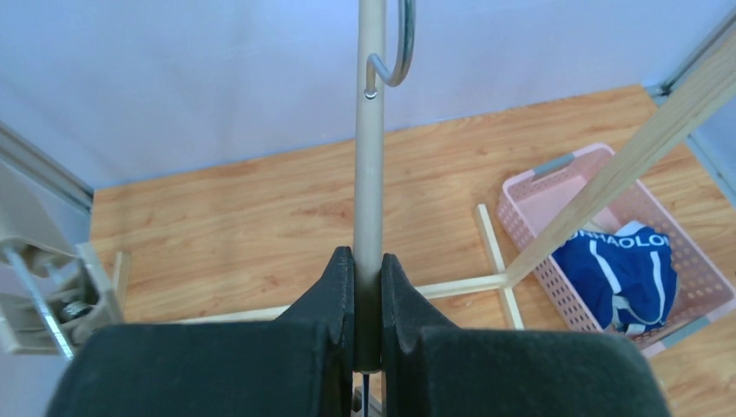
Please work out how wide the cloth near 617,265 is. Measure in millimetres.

144 mm

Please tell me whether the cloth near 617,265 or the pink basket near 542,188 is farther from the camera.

The pink basket

